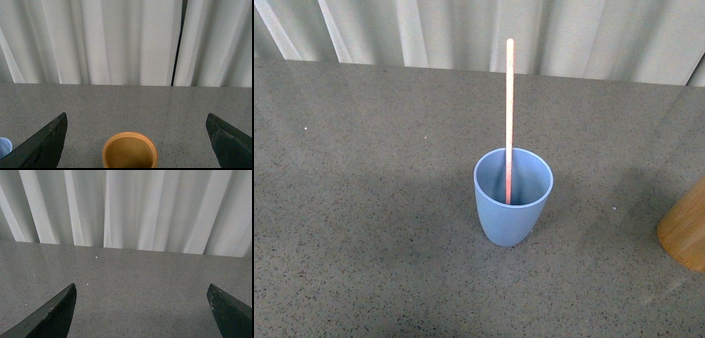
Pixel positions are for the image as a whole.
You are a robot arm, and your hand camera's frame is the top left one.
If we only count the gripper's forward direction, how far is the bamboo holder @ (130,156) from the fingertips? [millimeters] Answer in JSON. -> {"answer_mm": 117}
